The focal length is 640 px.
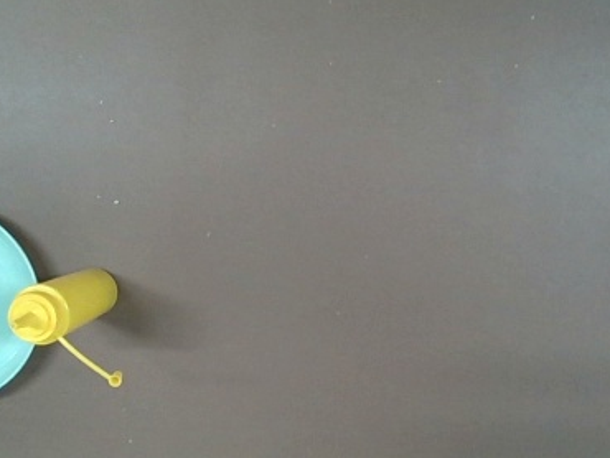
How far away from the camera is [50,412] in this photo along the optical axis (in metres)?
0.627

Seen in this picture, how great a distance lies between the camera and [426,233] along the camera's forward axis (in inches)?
24.34

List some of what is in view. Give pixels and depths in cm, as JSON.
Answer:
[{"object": "yellow squeeze bottle", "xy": [65, 305], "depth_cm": 48.4}]

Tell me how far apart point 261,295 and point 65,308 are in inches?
7.78

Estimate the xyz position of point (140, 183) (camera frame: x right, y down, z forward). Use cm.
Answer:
(-15.8, -4.3, 61.5)

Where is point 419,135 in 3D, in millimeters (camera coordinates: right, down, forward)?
(108, -87, 614)

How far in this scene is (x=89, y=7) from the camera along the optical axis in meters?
0.607

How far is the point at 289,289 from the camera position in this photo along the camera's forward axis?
2.031 feet

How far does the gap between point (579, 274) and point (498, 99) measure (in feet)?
0.606

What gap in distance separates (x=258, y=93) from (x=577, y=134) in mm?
304

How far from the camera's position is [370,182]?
2.019 ft

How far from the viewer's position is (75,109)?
0.612 meters

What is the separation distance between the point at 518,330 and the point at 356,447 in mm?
197

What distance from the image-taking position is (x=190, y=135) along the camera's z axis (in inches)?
24.13

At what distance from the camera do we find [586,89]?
24.15 inches
